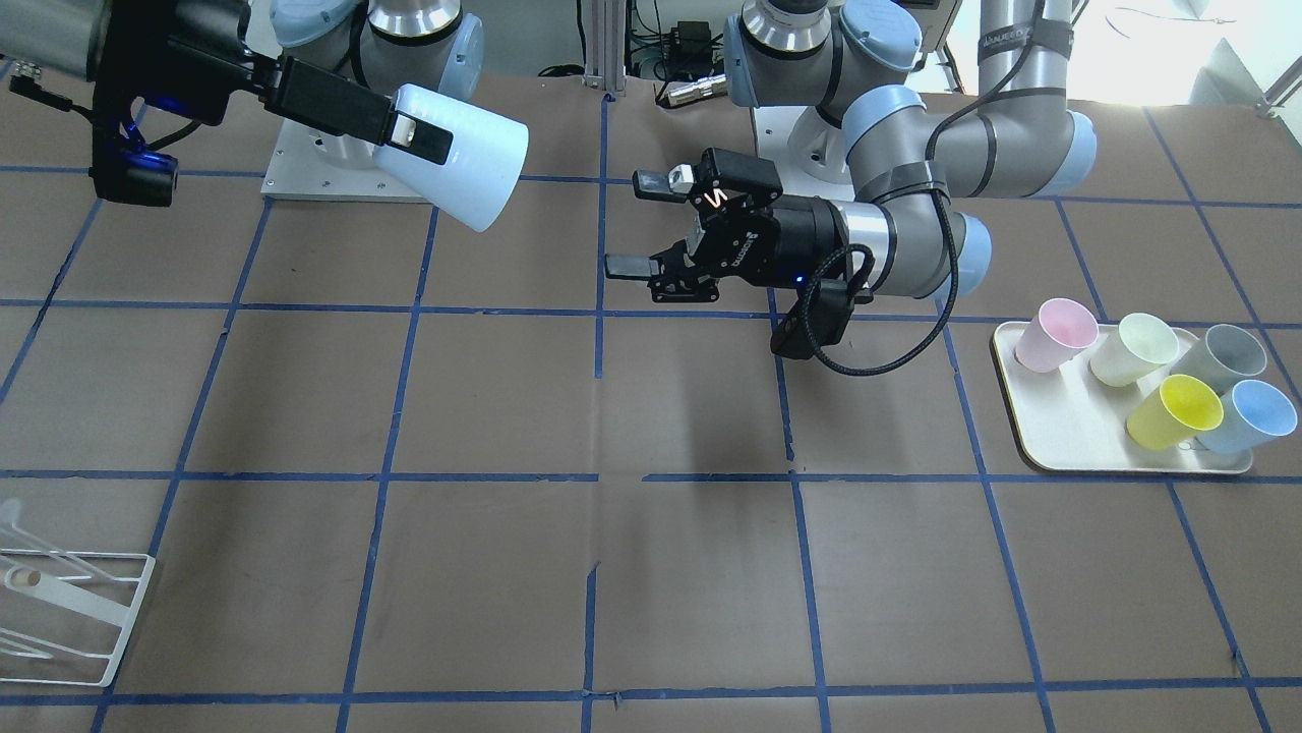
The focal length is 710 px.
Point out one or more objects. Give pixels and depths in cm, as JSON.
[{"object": "pale blue plastic cup", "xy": [484, 173], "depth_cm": 47.7}, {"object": "aluminium frame post", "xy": [605, 20], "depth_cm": 109.1}, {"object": "white plastic tray", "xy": [1067, 420], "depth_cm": 91.7}, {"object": "pink plastic cup", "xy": [1061, 328], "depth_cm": 93.9}, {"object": "white wire cup rack", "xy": [65, 619], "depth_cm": 73.9}, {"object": "yellow plastic cup", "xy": [1172, 416], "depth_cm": 85.0}]
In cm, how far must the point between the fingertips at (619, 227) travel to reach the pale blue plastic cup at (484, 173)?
11.2
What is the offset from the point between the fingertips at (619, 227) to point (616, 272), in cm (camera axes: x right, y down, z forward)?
-0.4, 2.9, 3.4
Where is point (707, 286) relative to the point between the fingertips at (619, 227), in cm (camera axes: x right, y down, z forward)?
7.2, 3.6, 7.2
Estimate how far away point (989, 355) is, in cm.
96.0
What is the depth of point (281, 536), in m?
0.80
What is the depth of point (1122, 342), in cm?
89.7
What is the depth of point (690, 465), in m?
0.87
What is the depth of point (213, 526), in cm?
80.2
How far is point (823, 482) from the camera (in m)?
0.86
